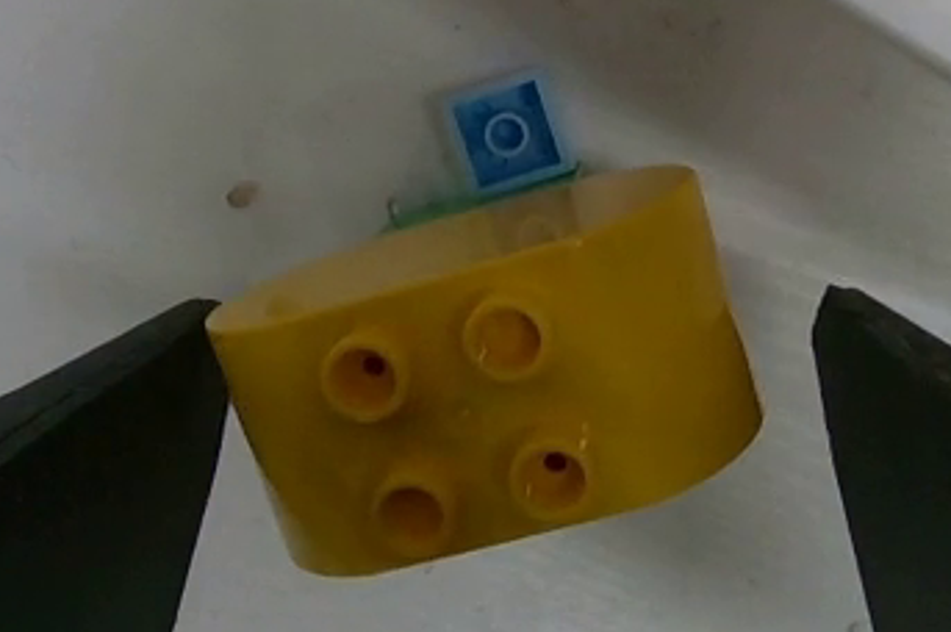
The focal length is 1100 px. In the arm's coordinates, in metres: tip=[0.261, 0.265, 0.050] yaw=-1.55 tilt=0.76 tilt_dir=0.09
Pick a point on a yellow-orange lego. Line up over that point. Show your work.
Yellow-orange lego: at (508, 370)
Spot straight below the gripper: (521, 318)
Gap right in the picture ~ 0.002 m
Gap up in the picture ~ 0.003 m
Picture right, in the arm's axes = (cos(yaw), sin(yaw)) = (cos(-1.55), sin(-1.55)) = (0.021, -1.000)
Picture up, in the arm's axes = (-sin(yaw), cos(yaw)) = (1.000, 0.021)
Move = gap right * picture right + gap up * picture up = 0.002 * (0.021, -1.000) + 0.003 * (1.000, 0.021) = (0.003, -0.002) m
New position = tip + move = (0.261, 0.265) + (0.003, -0.002) = (0.264, 0.263) m
Length of the move = sqrt(0.003**2 + (-0.002)**2) = 0.004 m
Lined up already (within 0.02 m)? 0.004 < 0.02, so yes
